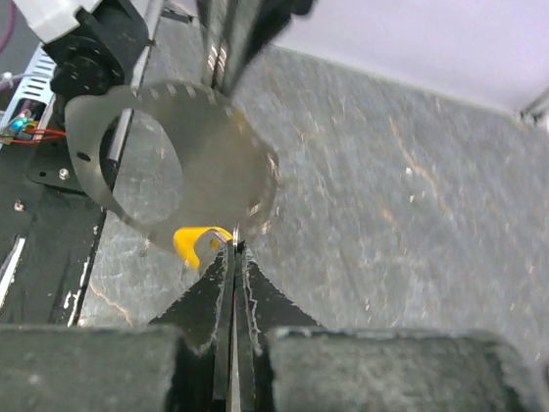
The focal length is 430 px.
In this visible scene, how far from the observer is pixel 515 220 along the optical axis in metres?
0.635

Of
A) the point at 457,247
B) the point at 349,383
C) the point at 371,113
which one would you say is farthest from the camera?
the point at 371,113

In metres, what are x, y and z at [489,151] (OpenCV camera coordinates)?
(0.342, -0.087, 0.703)

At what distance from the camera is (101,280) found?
0.382 m

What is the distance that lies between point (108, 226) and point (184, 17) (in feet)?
1.279

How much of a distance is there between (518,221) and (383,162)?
0.715ft

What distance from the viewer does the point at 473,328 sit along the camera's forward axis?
19.96 inches

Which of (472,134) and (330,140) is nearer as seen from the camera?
(330,140)

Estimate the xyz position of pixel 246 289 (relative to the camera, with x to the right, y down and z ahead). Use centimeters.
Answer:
(-0.7, 2.0, 10.0)

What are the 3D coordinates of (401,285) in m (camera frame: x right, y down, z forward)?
(0.145, 0.092, 0.501)

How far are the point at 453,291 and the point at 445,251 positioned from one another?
54 mm

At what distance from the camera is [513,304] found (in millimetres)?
549

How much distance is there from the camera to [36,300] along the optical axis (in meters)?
0.351

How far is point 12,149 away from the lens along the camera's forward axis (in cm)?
41.0

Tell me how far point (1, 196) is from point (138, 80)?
223mm

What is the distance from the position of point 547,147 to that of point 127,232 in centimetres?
72.4

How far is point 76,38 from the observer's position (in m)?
0.339

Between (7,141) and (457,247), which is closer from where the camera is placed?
(7,141)

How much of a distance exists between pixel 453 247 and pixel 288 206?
227mm

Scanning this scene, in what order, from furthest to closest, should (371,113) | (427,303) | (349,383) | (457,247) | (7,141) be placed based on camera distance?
(371,113) → (457,247) → (427,303) → (7,141) → (349,383)

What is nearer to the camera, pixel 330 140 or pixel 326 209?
pixel 326 209

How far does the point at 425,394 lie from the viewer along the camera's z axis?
1.24 inches

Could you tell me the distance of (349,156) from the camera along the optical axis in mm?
585
